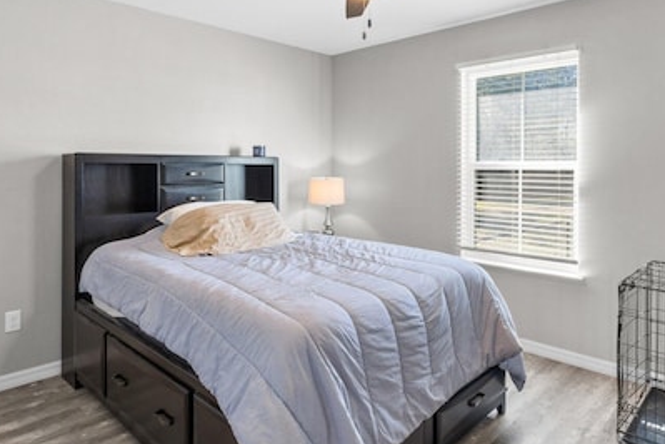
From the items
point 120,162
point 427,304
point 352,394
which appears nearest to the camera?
point 352,394

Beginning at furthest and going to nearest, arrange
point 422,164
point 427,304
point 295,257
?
point 422,164 → point 295,257 → point 427,304

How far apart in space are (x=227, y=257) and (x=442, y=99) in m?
2.19

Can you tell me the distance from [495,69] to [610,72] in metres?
0.86

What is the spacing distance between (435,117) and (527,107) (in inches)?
30.9

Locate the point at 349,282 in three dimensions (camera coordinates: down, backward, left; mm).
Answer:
(266, -2118, -85)

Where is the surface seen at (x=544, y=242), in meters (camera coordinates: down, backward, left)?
(0.15, -3.26, -1.56)

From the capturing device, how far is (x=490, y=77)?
3.47 meters

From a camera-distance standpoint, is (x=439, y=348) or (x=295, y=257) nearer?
(x=439, y=348)

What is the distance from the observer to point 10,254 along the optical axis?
10.1ft

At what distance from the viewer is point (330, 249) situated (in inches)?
113

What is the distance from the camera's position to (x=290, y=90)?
4365 millimetres

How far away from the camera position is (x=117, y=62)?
131 inches

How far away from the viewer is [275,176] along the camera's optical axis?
4.03 m

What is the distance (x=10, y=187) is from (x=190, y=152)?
117cm

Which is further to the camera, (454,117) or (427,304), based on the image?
(454,117)

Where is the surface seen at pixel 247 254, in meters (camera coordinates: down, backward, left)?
(0.18, -2.82, 0.49)

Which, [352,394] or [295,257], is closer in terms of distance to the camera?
[352,394]

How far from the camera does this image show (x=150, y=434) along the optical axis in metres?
2.30

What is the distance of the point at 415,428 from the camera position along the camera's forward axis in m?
1.88

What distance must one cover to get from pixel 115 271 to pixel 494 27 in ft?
10.0

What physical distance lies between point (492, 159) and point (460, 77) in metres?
0.72

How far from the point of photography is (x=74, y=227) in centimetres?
307
